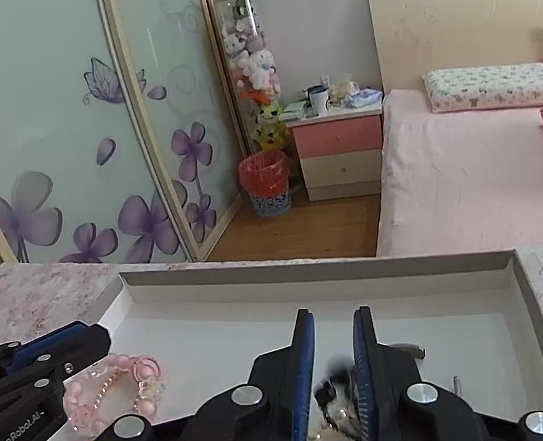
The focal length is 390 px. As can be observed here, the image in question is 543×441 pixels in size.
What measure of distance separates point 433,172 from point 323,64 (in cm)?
117.8

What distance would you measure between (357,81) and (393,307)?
1.928 metres

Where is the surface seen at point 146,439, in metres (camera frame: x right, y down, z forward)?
(-0.027, 0.044, 0.067)

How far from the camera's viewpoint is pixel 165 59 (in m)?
1.616

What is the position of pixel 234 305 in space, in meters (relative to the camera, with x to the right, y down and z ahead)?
(-0.030, 0.066, 0.295)

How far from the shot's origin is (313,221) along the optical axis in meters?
1.846

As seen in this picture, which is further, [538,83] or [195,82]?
[195,82]

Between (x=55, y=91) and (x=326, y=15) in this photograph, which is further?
(x=326, y=15)

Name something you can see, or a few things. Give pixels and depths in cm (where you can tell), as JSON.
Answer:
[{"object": "tray", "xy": [523, 295], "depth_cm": 19.3}, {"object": "black hair tie", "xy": [334, 393]}]

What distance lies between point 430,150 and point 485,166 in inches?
8.70

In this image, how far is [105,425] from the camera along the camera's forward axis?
0.694 ft

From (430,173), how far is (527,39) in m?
1.207

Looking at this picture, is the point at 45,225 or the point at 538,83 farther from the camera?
the point at 538,83

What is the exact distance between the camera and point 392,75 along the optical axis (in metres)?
1.810

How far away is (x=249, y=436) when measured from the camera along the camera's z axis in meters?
0.070

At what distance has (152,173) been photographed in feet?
5.098

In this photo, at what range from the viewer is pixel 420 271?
0.797 feet

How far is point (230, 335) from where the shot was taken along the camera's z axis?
0.891 ft
